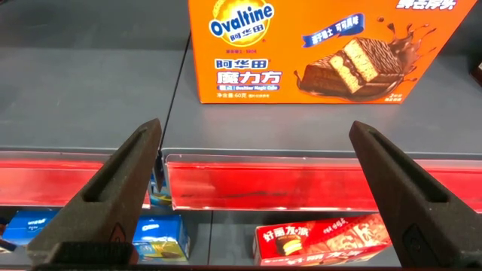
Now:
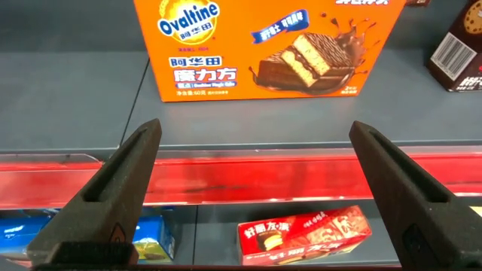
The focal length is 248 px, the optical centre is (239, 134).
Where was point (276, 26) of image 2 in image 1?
[329, 30]
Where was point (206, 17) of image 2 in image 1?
[259, 19]
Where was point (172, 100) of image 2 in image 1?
[211, 102]
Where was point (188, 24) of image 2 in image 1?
[240, 25]
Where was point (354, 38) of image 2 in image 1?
[409, 44]
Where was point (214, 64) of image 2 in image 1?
[259, 67]
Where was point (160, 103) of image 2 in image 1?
[198, 104]
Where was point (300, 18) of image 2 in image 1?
[356, 22]
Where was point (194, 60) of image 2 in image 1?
[240, 62]
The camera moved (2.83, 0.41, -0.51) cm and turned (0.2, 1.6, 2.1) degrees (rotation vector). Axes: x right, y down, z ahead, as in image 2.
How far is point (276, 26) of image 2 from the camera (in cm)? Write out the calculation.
Match in image 1: (329, 30)
Lens distortion: small
Without the rotation = (329, 30) rotated by (-0.2, -1.6, -2.1) degrees = (317, 29)
Shift in x = 317 − 276 = 41 px
Pixels from centre = 317 − 239 = 78 px
Depth = (focal length × move right − pixels from centre × move ahead) / shift = (248 × 2.83 − 78 × (-0.51)) / 41 = (701.84 − (-39.78)) / 41 = 741.62 / 41 = 18.1 cm
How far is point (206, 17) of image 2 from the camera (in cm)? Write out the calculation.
Match in image 1: (259, 19)
Lens distortion: small
Without the rotation = (259, 19) rotated by (-0.2, -1.6, -2.1) degrees = (248, 20)
Shift in x = 248 − 206 = 42 px
Pixels from centre = 248 − 239 = 9 px
Depth = (focal length × move right − pixels from centre × move ahead) / shift = (248 × 2.83 − 9 × (-0.51)) / 42 = (701.84 − (-4.59)) / 42 = 706.43 / 42 = 16.8 cm
